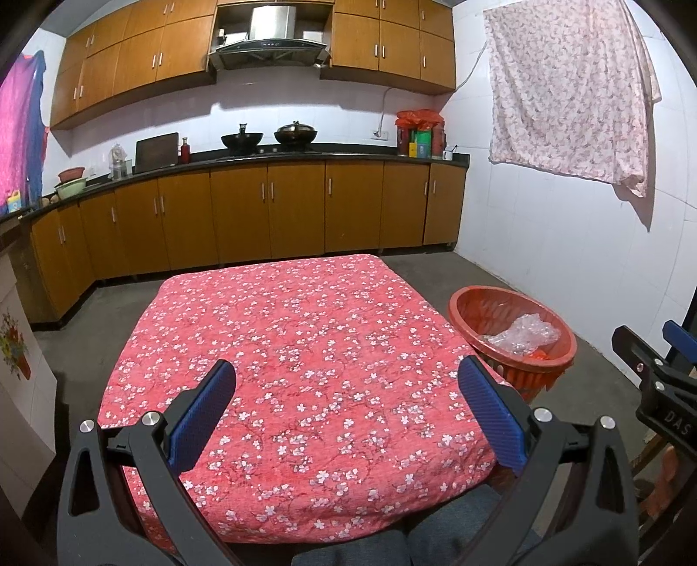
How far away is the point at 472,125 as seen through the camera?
1.634m

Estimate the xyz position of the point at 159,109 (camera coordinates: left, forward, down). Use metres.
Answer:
(1.489, 1.381, -1.384)

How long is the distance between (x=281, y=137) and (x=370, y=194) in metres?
0.739

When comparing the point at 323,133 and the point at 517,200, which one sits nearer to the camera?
the point at 517,200

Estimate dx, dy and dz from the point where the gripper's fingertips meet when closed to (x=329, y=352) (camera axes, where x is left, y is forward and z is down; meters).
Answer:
(0.022, 0.198, 0.050)

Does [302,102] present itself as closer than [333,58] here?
No

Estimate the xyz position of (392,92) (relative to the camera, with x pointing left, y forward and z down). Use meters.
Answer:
(-0.386, 1.880, -1.666)

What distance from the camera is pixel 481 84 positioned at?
1399 millimetres

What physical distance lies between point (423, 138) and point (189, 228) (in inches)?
74.67

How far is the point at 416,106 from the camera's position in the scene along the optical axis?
1979 mm

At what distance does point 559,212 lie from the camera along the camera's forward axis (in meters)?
1.119

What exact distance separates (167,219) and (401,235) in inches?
64.79

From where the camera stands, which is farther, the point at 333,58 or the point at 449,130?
the point at 449,130

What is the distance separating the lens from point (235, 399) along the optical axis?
0.248 meters

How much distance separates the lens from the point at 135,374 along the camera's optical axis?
256mm

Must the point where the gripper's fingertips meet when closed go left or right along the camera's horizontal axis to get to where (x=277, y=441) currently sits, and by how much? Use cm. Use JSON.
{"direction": "left", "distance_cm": 6.5}

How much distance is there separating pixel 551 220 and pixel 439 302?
847 millimetres

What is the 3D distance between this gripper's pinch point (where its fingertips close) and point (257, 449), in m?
0.155

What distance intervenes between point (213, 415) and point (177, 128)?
7.562ft

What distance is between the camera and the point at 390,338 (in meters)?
0.358

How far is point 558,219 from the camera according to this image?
1.137m

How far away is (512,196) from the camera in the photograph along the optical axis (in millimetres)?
1447

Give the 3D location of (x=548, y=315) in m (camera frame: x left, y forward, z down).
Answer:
(-0.403, 0.427, 0.061)

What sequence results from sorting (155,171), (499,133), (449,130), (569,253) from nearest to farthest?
(569,253), (155,171), (499,133), (449,130)

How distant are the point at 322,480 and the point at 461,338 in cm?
26.6

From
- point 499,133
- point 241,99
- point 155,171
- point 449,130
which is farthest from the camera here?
point 449,130

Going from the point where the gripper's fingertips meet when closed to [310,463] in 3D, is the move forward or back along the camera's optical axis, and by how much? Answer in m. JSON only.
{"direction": "forward", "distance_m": 0.063}
